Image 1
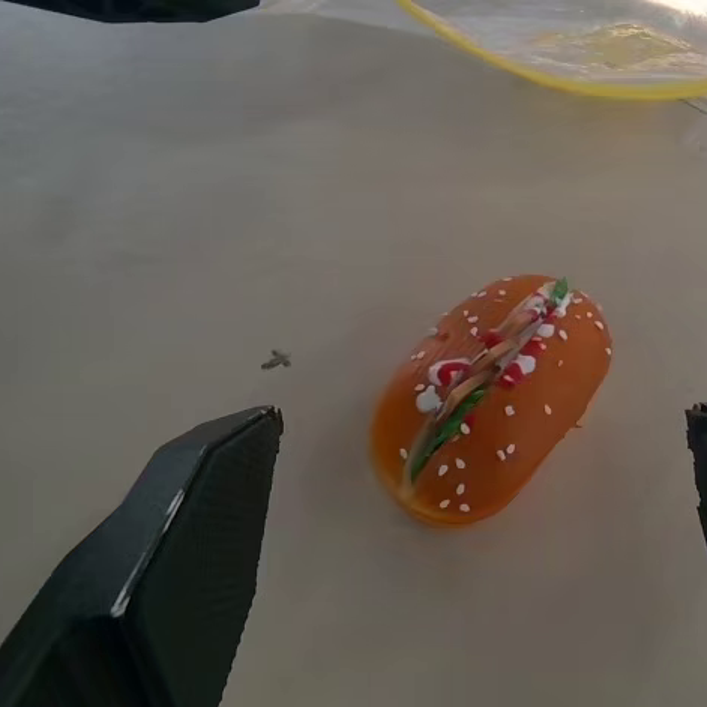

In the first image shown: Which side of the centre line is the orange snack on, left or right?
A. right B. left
A
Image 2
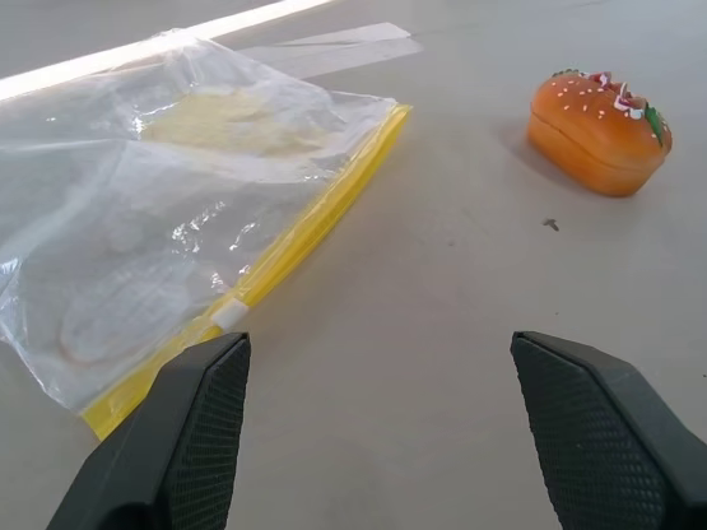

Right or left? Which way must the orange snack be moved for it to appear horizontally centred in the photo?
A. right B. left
B
